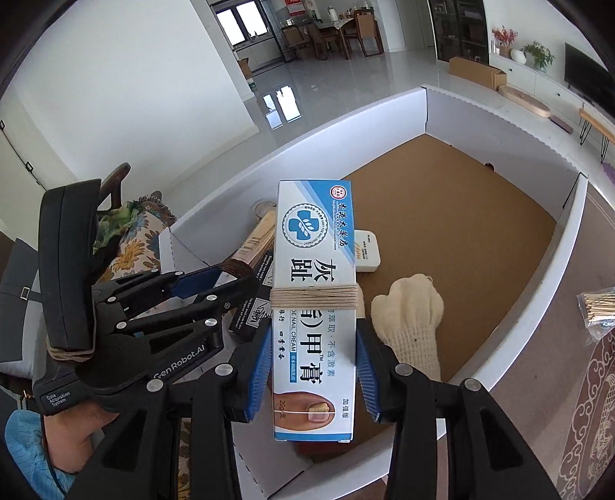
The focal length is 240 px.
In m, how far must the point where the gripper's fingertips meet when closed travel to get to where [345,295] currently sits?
0.028

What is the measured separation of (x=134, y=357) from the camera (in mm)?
81

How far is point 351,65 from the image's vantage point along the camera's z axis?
2453mm

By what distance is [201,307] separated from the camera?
0.419ft

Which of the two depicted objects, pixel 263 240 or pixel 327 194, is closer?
pixel 327 194

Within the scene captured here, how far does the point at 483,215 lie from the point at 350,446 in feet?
0.993

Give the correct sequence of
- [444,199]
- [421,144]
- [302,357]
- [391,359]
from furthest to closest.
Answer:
1. [421,144]
2. [444,199]
3. [302,357]
4. [391,359]

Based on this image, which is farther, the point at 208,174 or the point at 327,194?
the point at 208,174

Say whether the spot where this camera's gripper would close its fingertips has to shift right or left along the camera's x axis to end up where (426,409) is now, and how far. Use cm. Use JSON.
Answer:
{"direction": "right", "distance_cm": 3.4}

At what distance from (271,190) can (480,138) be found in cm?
33.8

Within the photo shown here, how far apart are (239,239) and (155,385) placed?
25.0cm

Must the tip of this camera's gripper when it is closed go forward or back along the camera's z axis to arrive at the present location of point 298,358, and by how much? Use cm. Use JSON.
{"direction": "back", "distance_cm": 1.8}

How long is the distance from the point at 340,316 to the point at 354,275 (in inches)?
0.89

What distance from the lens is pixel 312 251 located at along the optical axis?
125 mm

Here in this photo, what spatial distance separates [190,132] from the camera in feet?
4.530

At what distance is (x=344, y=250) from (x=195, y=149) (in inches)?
73.30

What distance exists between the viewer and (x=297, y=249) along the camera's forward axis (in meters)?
0.125

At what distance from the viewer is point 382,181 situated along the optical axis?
0.314 meters

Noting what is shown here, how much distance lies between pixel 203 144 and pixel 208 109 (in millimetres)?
282

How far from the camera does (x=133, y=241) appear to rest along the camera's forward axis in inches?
22.90

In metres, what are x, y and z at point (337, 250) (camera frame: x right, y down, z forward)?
(0.014, -0.007, 0.125)

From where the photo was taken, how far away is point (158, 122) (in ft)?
3.858

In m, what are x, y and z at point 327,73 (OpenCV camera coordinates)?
(0.215, -2.552, 2.401)

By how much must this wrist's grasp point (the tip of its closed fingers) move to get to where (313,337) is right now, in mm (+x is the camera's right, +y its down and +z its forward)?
(0, 0, -15)

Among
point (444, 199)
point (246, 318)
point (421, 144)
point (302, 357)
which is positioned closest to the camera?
point (302, 357)

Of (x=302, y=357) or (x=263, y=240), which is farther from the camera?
(x=263, y=240)

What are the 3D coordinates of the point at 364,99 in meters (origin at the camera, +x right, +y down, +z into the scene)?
(0.470, -1.466, 1.691)
